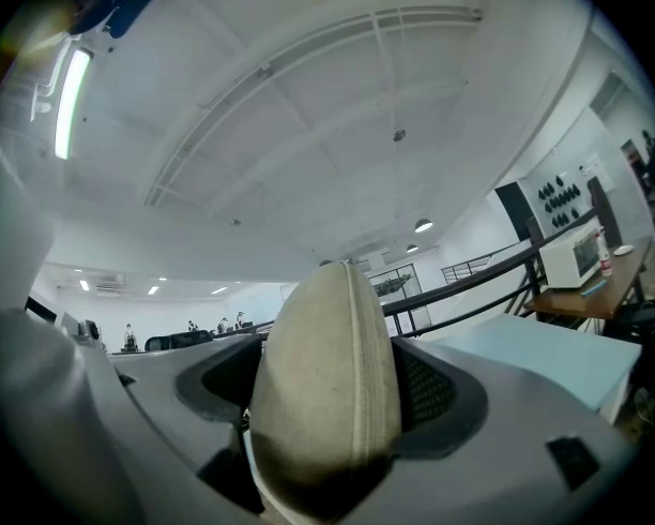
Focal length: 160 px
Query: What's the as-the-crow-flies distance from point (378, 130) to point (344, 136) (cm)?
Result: 61.6 centimeters
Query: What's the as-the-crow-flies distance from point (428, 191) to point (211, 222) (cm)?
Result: 563.9 centimeters
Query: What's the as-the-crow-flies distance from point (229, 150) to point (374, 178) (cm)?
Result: 290.9 centimeters
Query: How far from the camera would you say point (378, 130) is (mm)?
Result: 2238 millimeters
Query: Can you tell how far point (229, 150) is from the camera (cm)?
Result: 195.1 centimeters
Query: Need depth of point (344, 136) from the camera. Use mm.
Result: 2291 millimeters
